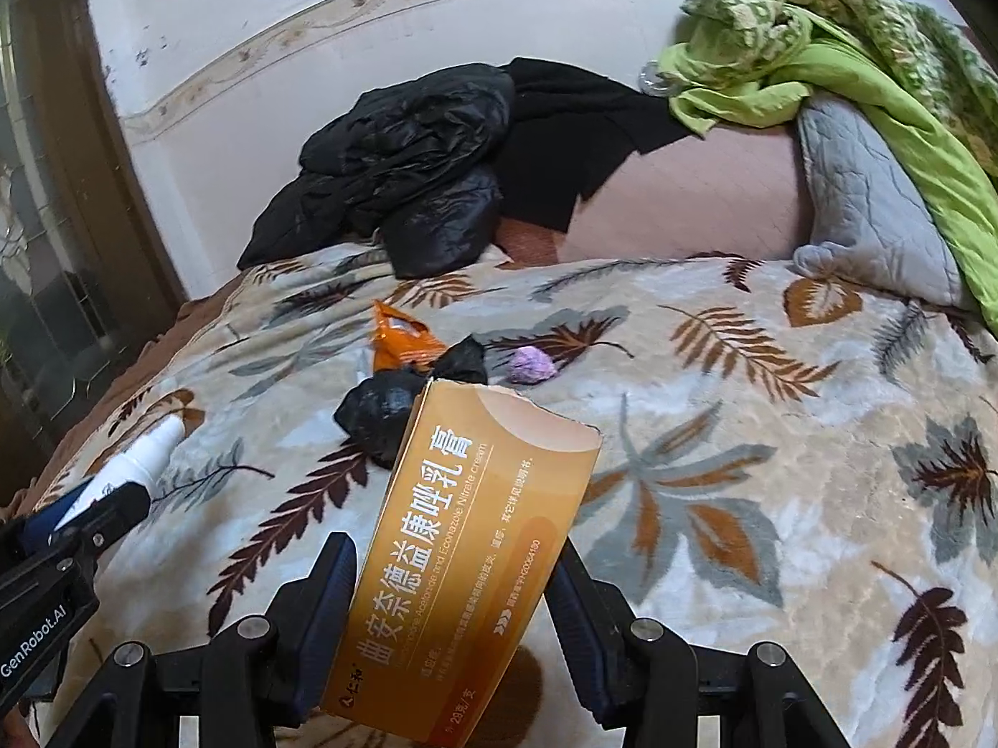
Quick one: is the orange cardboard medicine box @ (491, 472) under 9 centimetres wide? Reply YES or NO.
YES

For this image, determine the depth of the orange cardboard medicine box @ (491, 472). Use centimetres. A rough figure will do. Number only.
11

